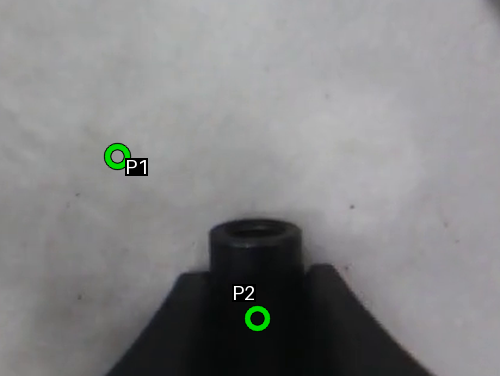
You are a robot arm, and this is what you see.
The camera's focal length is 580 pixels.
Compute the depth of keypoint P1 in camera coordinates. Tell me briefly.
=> Roughly 10.4 centimeters from the viewpoint.
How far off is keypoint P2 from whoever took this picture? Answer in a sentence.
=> It's 10.4 centimeters away.
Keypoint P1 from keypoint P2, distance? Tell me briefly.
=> Approximately 3.7 centimeters.
